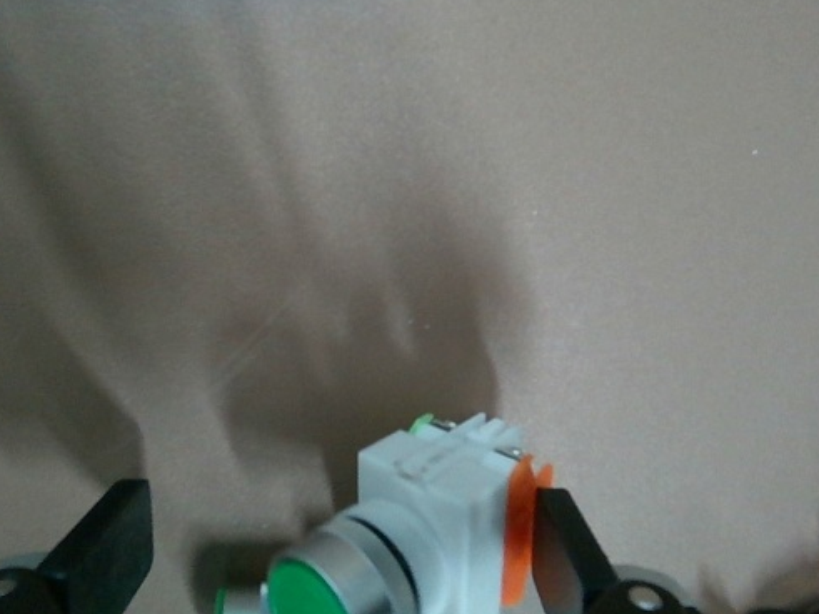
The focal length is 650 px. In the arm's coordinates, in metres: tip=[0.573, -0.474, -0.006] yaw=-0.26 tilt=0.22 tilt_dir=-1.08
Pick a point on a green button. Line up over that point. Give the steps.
Green button: pixel (419, 556)
Spot straight below the gripper: (340, 521)
Error right in the image ≈ 0.013 m
Error up in the image ≈ 0.016 m (as if seen from straight overhead; perspective puts the point's pixel below the landing spot)
Image right, in the arm's axes = (cos(yaw), sin(yaw)) = (cos(-0.26), sin(-0.26)) = (0.966, -0.257)
Image up, in the arm's axes = (-sin(yaw), cos(yaw)) = (0.257, 0.966)
Move = error right × image right + error up × image up = 0.013 × (0.966, -0.257) + 0.016 × (0.257, 0.966) = (0.017, 0.012) m
Target = tip + move = (0.573, -0.474) + (0.017, 0.012) = (0.590, -0.462) m
Distance to move = √(0.017² + 0.012²) = 0.021 m
Lined up already (within 0.02 m)? 0.021 ≥ 0.02, so no
